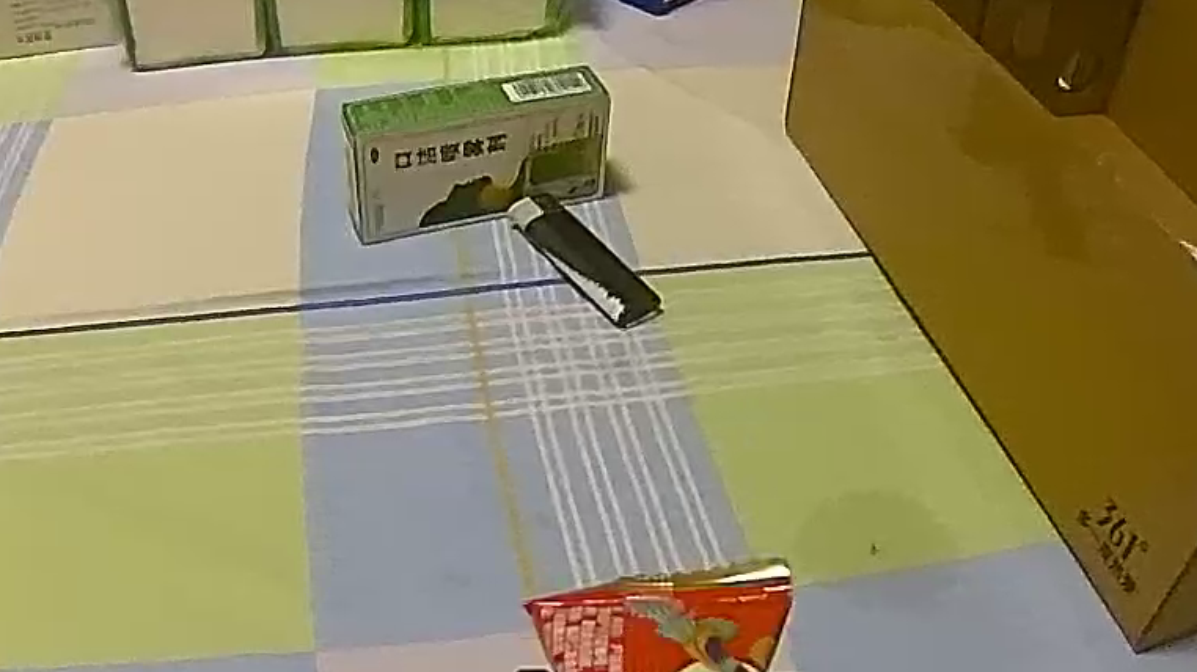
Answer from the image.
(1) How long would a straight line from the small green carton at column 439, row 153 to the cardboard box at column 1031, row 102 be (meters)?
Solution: 0.246 meters
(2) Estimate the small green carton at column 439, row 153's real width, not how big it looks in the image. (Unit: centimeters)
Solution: 6.1 centimeters
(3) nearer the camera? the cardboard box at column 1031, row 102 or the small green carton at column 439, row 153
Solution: The cardboard box
